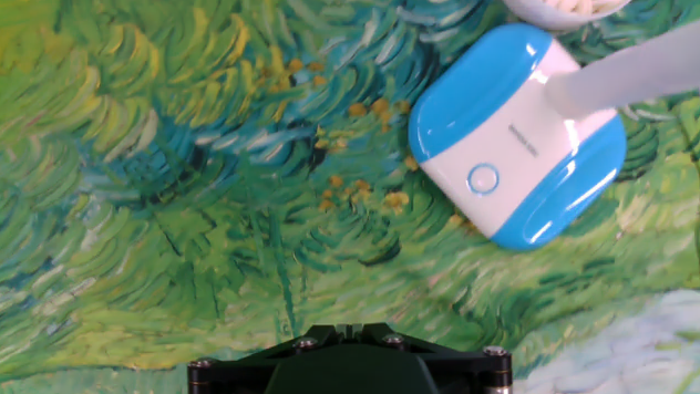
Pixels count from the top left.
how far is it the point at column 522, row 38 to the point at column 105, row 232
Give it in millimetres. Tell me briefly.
Roughly 399 mm.
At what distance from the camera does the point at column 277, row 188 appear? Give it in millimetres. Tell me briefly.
The point at column 277, row 188 sits about 448 mm away.
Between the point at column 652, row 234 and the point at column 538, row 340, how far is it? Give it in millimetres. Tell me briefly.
Just about 147 mm.
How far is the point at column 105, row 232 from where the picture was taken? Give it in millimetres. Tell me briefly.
The depth is 439 mm.
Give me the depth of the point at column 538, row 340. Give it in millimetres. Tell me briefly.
It's roughly 470 mm from the lens.
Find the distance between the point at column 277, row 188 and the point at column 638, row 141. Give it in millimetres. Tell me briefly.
They're about 337 mm apart.
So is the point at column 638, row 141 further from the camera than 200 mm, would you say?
yes
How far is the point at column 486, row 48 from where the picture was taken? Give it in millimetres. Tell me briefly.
It's about 436 mm away.
